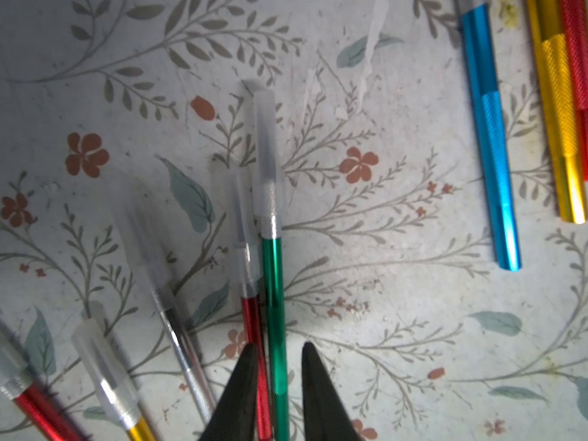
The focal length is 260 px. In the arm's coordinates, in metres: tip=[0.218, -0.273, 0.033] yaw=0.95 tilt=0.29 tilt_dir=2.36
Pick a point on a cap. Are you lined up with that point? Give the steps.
Cap: pixel (118, 396)
Spot straight below the gripper: (275, 340)
Offset right in the image ≈ -0.067 m
Offset up in the image ≈ -0.025 m
Image right, in the arm's axes = (cos(yaw), sin(yaw)) = (cos(0.95), sin(0.95)) = (0.582, 0.813)
Image up, in the arm's axes = (-sin(yaw), cos(yaw)) = (-0.813, 0.582)
Move = offset right · image right + offset up · image up = -0.067 · (0.582, 0.813) + (-0.025) · (-0.813, 0.582) = (-0.019, -0.069) m
New position = tip + move = (0.218, -0.273) + (-0.019, -0.069) = (0.199, -0.342) m
Length of the move = √((-0.019)² + (-0.069)²) = 0.072 m
Lined up (within 0.02 m)? 0.072 ≥ 0.02, so no
